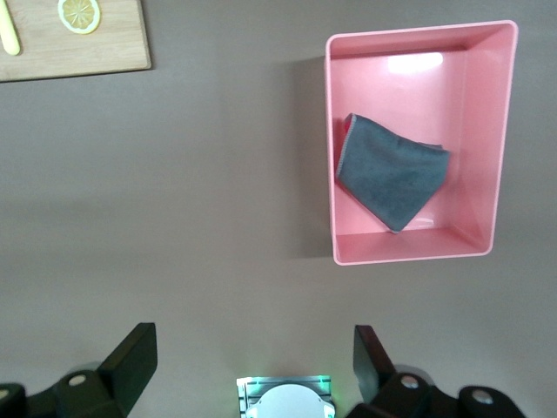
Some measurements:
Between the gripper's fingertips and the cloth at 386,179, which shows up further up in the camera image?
In the camera image, the cloth at 386,179 appears further up.
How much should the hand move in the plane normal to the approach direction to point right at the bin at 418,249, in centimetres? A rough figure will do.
In the gripper's own frame, pointing the fingers straight at the bin at 418,249 calls for a shift of 23 centimetres to the right and 5 centimetres down.
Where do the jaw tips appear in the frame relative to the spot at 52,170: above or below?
In the frame, the jaw tips are below the spot at 52,170.
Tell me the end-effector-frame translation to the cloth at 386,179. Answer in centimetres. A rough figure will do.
Go 19 centimetres to the right, 6 centimetres up and 40 centimetres forward.
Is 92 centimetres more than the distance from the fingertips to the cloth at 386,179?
Yes
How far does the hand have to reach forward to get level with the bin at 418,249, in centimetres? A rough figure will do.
37 centimetres from the fingertips.
